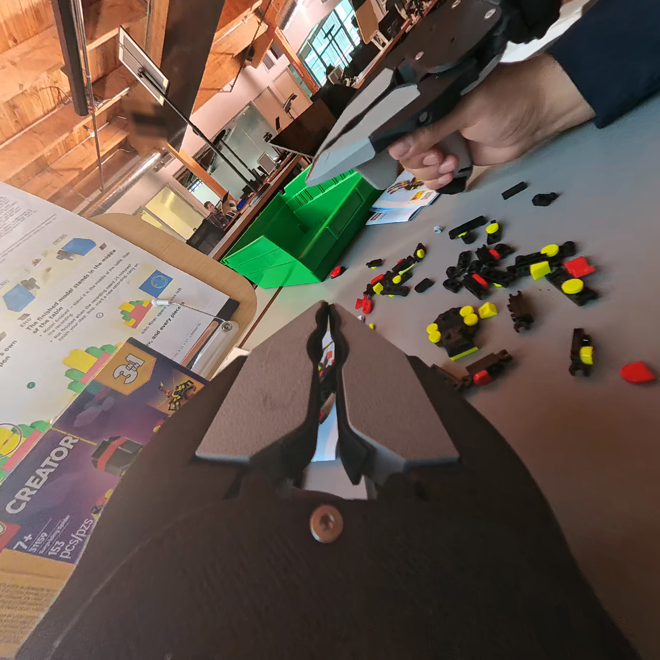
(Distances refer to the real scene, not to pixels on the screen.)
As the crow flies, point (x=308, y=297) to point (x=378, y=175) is 0.20 metres.
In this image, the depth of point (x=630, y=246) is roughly 0.14 metres.
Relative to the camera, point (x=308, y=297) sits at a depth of 0.40 metres.
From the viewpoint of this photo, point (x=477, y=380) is 0.14 metres away.
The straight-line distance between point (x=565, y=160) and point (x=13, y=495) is 0.44 metres.
